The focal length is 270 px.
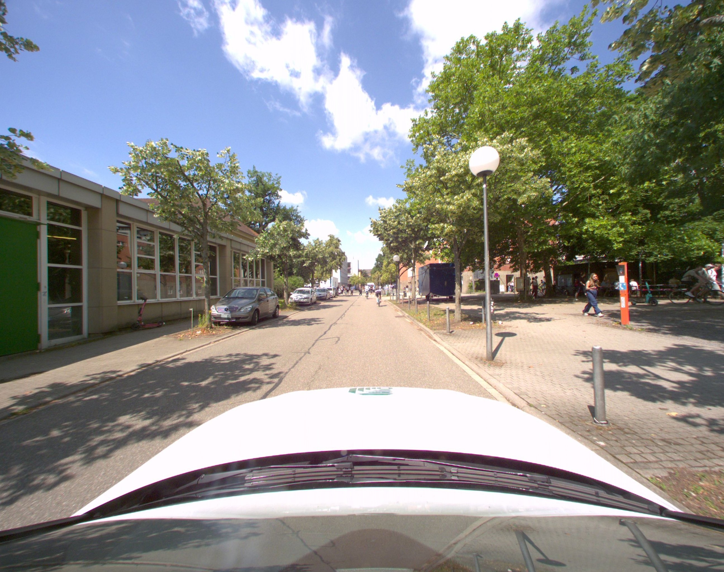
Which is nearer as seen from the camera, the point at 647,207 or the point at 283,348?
the point at 283,348

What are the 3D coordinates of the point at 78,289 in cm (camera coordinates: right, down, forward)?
(-915, 16, 860)

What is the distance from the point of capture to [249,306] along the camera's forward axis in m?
10.9

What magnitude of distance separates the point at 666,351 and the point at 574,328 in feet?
8.23

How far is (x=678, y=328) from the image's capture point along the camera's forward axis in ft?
23.2

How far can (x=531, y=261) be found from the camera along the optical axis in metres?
29.2

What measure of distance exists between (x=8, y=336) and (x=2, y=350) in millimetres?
332

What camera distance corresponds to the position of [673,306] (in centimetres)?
1183

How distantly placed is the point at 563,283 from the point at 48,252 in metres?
37.4

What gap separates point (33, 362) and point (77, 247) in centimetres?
434

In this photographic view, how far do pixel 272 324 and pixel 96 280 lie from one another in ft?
18.8

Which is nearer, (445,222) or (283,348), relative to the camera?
(283,348)

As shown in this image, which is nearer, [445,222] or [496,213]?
[496,213]

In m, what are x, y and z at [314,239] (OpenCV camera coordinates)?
(-5.34, -4.51, 27.73)

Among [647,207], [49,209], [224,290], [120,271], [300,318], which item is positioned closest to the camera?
[49,209]

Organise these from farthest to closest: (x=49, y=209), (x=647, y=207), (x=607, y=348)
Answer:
(x=647, y=207), (x=49, y=209), (x=607, y=348)

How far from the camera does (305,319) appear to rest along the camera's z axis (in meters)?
13.3

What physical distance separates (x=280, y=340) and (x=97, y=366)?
377 centimetres

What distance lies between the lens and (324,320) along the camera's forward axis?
12367 millimetres

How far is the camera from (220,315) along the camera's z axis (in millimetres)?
10580

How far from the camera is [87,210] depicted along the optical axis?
873 cm

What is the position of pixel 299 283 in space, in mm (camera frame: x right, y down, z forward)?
(-8979, -185, 35951)

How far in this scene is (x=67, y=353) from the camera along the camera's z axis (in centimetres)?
693
